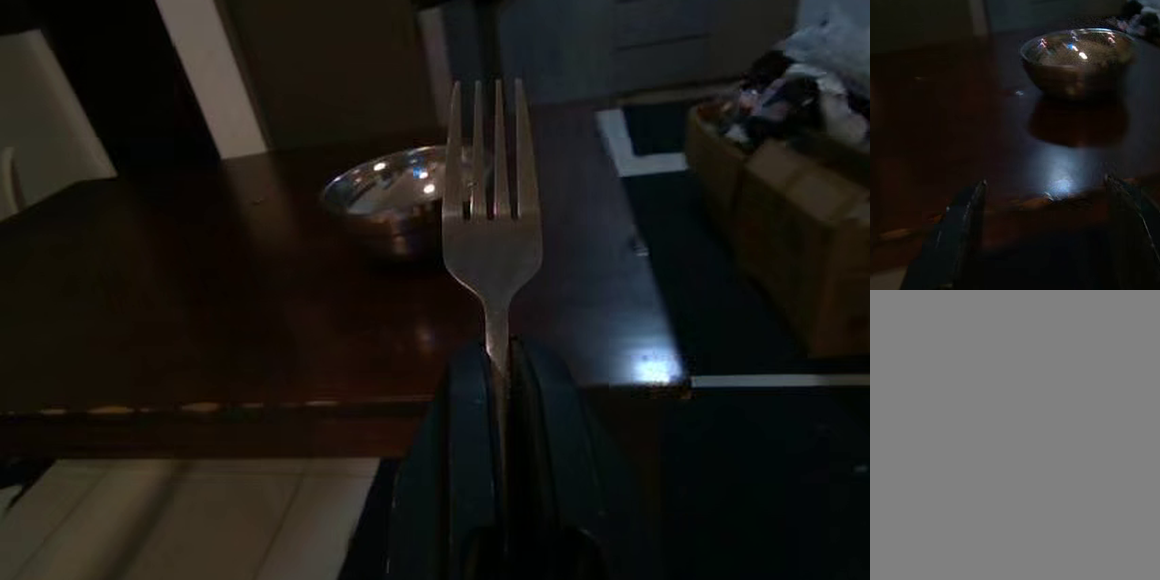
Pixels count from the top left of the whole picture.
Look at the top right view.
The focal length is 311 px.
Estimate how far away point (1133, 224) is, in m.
0.085
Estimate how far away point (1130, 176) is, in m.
0.274
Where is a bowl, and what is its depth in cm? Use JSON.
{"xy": [1077, 59], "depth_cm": 46.0}
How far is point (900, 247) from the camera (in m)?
0.262
